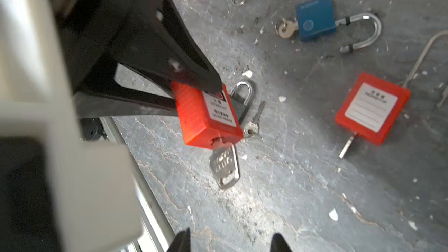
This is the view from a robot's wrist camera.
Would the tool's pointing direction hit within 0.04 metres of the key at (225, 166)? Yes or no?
no
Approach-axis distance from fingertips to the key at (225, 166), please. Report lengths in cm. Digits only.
14.7
